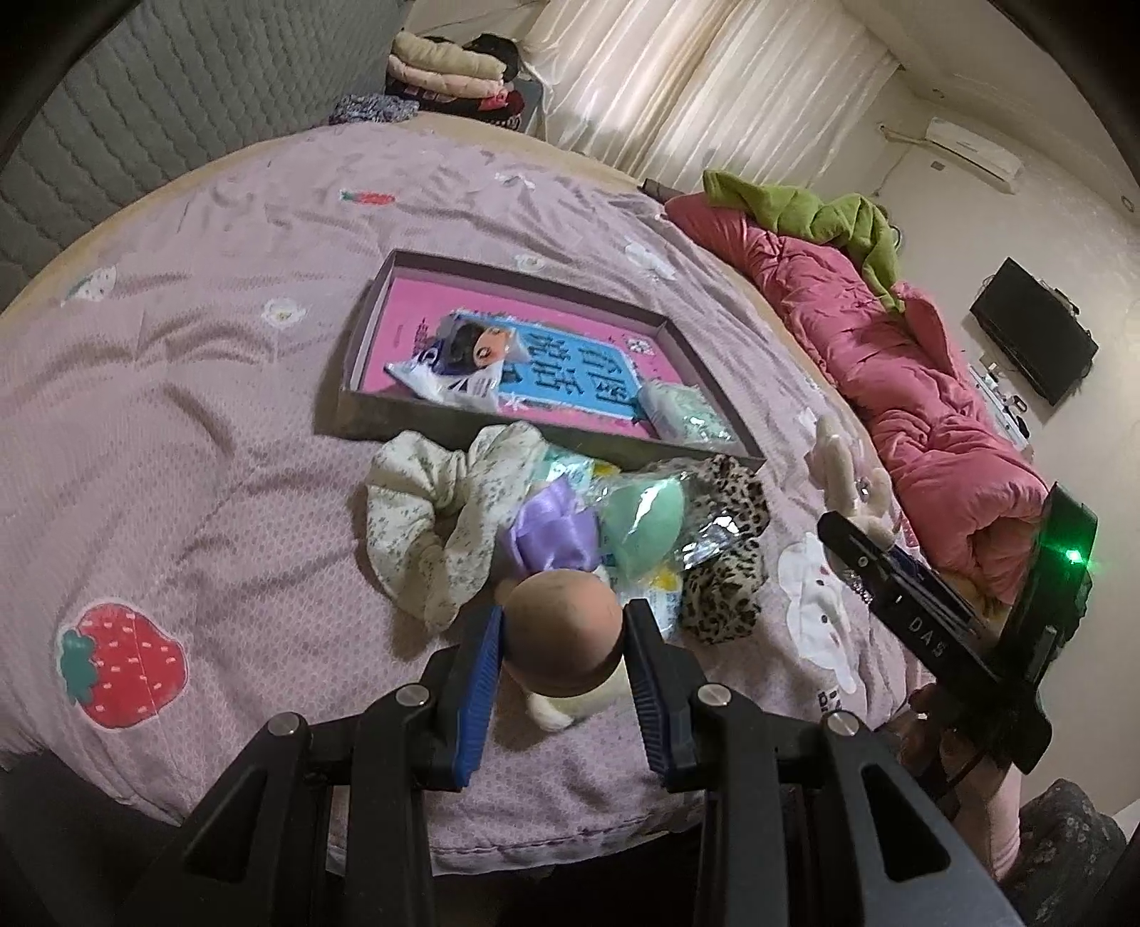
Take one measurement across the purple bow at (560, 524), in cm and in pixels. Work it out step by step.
Actual size ≈ 3.9 cm
Edges: (503, 529), (596, 522)
Size in the image = sqrt((596 - 503)^2 + (529 - 522)^2) = 93 px
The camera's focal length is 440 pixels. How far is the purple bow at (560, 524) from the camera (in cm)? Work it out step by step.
Depth = focal length * actual size / size in the image = 440 * 3.9 / 93 = 18.5 cm
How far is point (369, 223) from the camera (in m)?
0.383
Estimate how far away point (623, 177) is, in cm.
129.3
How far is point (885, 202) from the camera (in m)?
2.040
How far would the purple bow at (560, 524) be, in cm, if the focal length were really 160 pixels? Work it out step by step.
Depth = focal length * actual size / size in the image = 160 * 3.9 / 93 = 6.7 cm
